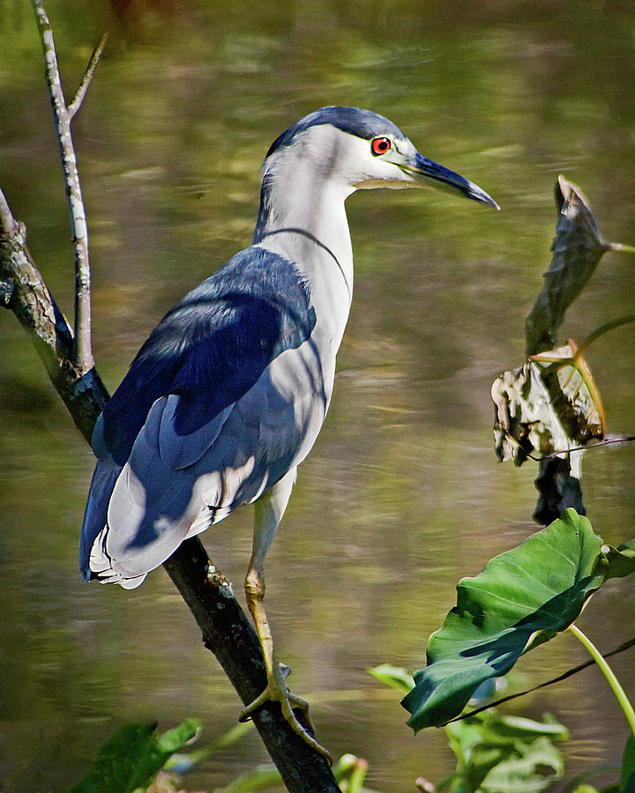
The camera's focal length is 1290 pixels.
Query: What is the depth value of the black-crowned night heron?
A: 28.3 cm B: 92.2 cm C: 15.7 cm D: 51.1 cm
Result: B
